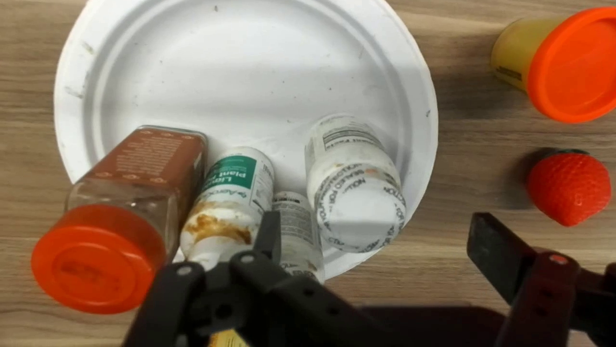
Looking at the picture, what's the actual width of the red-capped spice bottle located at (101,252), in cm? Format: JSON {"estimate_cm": 4.9}
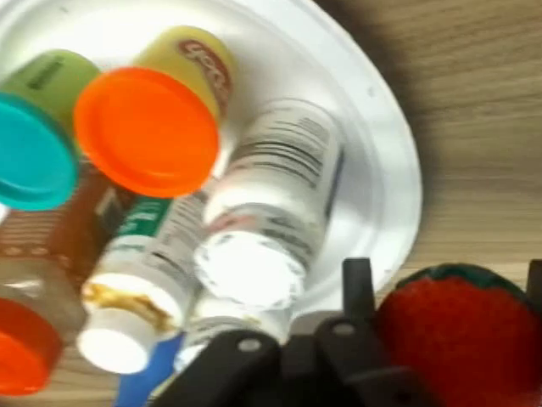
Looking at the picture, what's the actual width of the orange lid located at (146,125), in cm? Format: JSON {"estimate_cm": 5.0}
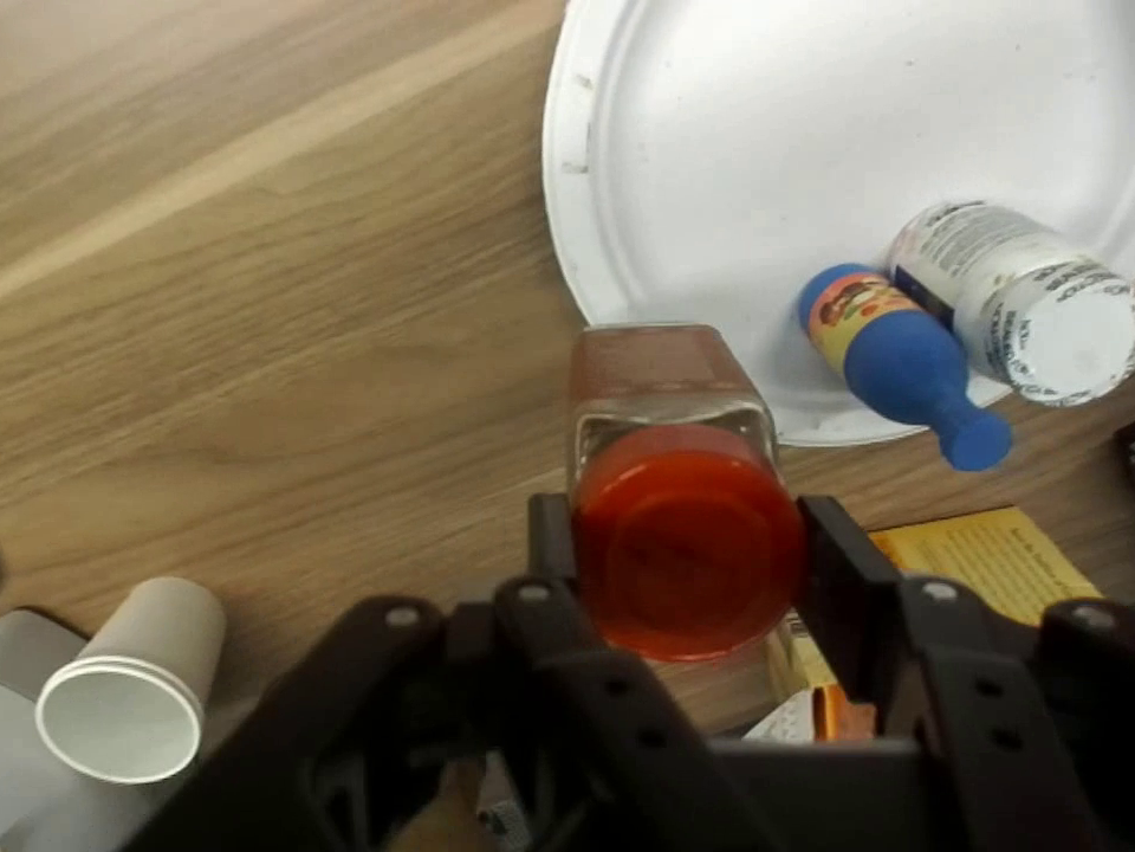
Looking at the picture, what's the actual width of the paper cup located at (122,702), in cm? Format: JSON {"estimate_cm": 5.2}
